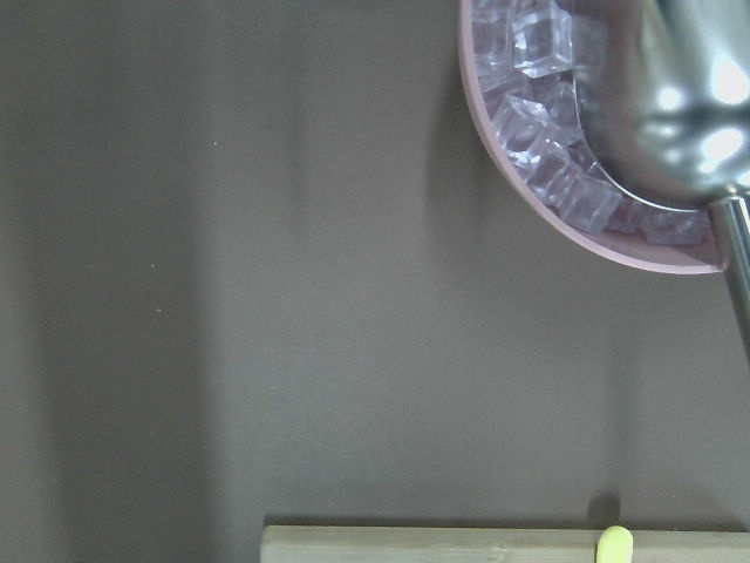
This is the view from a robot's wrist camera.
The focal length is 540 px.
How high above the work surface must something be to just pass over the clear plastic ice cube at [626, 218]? 67 millimetres
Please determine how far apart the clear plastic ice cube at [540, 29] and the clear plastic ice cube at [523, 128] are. 44 millimetres
